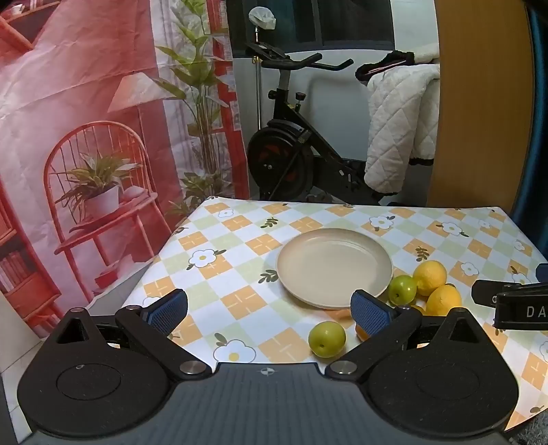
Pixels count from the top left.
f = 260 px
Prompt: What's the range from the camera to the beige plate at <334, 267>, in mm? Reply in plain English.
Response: The camera is separated from the beige plate at <334, 267> by 432 millimeters.

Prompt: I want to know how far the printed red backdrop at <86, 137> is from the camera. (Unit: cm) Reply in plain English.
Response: The distance between the lens and the printed red backdrop at <86, 137> is 64.0 centimeters.

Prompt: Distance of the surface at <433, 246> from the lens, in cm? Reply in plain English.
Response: In this image, the depth of the surface at <433, 246> is roughly 44.8 centimeters.

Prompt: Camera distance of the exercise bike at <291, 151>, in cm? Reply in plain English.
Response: The distance from the camera to the exercise bike at <291, 151> is 131.7 centimeters.

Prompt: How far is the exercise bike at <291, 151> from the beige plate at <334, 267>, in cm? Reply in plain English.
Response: The distance of the exercise bike at <291, 151> from the beige plate at <334, 267> is about 101.3 centimeters.

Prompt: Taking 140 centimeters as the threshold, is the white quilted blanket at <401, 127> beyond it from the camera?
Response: nope

